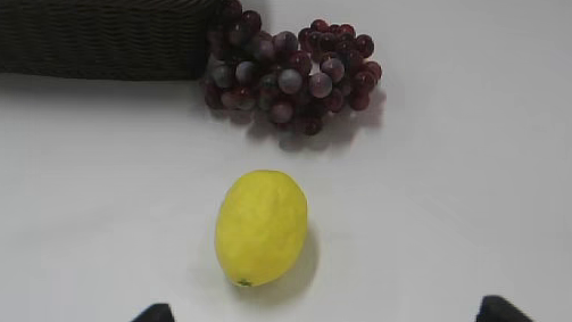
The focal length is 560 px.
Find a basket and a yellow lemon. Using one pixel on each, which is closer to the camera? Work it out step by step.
Basket: at (93, 30), depth ~ 42.0 cm
Yellow lemon: at (260, 224), depth ~ 33.4 cm
Comparison: 33.4 < 42.0
Closer: yellow lemon
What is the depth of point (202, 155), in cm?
43.9
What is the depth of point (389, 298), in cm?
37.5
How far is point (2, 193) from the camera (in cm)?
40.8
